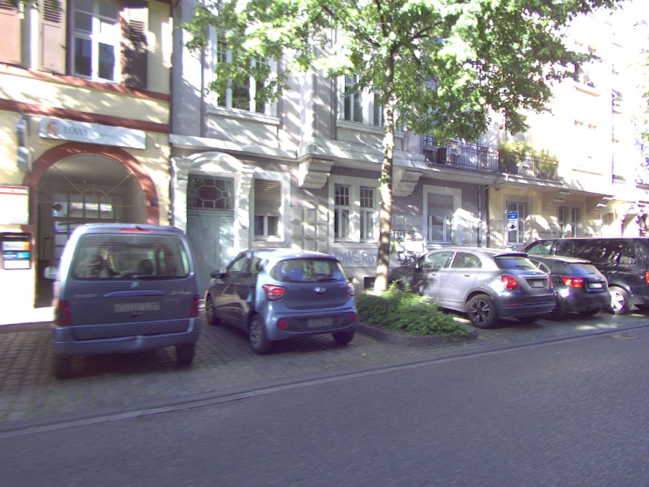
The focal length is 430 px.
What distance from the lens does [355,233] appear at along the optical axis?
1463cm

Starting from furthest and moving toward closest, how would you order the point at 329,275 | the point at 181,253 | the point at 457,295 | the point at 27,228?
the point at 27,228 > the point at 457,295 > the point at 329,275 > the point at 181,253

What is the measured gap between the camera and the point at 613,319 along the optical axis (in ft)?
31.6

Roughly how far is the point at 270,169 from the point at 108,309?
8674 mm

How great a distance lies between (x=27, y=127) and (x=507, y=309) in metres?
11.2

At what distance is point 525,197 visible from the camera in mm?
19683

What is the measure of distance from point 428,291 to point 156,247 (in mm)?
6473

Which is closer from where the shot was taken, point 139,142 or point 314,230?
point 139,142

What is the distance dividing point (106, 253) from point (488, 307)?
22.8 feet

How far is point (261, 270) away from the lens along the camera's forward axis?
646cm

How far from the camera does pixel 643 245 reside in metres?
10.7

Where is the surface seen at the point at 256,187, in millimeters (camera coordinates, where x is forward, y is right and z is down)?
(12954, -2078, -1646)

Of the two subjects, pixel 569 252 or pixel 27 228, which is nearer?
pixel 27 228

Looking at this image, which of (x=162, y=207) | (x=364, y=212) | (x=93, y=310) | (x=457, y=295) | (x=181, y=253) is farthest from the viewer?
(x=364, y=212)

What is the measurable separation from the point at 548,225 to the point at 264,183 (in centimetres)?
1448

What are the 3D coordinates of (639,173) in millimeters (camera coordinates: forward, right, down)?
(25079, 18226, -3879)

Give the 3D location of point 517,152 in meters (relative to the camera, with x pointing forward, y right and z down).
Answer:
(18.23, 8.15, -3.71)

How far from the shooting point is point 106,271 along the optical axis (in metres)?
4.94

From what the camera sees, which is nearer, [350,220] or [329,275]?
[329,275]

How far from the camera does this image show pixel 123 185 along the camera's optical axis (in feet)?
58.6

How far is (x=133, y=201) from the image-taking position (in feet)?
49.2

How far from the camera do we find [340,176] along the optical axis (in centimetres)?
1437

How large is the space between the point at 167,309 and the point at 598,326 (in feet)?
27.7
